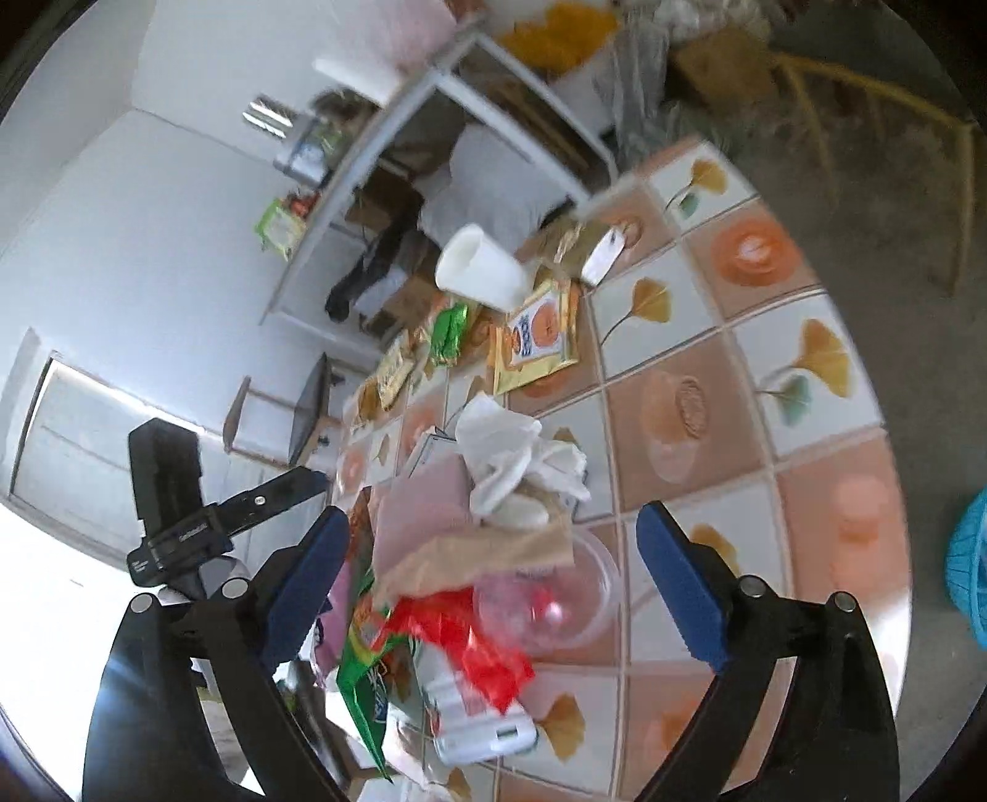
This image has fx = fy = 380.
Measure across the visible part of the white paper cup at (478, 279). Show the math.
True size ≈ 6.1 cm
Edge pixels: (464, 297), (504, 250)
Size in pixels = √((504 - 464)² + (297 - 250)²) = 62 px
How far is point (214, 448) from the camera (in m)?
1.65
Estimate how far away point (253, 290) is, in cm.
175.7
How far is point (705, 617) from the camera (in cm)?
6.3
